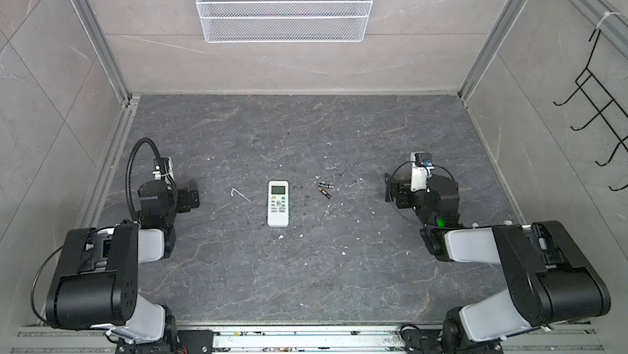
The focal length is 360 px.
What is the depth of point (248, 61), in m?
1.17
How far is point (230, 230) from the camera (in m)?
0.92
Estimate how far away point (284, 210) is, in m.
0.94
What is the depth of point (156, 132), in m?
1.13
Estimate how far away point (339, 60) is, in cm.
116.9
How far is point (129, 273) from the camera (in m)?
0.48
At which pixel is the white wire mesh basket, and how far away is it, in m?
(242, 15), 0.896 m
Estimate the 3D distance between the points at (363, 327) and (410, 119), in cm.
64.6
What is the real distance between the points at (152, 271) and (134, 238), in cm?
41.1
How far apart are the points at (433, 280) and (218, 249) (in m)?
0.52
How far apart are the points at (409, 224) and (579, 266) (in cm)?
47.4
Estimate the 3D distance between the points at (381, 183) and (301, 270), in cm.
34.0
